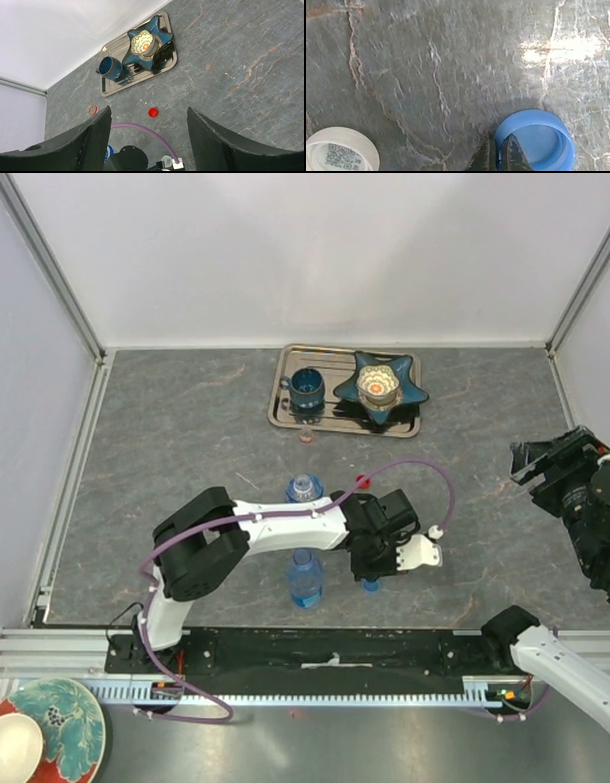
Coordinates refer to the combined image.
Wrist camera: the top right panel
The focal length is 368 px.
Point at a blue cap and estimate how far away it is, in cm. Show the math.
Pixel: (537, 147)
Edges: (494, 137), (574, 153)
Size in the image = sqrt((574 - 494)^2 + (153 - 137)^2) = 82 px
True size ≈ 3.3 cm
Depth = focal length * true size / size in the image = 368 * 3.3 / 82 = 14.8 cm
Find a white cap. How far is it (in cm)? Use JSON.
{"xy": [335, 166], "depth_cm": 14.7}
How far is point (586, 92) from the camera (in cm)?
14.6
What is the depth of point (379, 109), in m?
0.140
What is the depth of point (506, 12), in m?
0.129
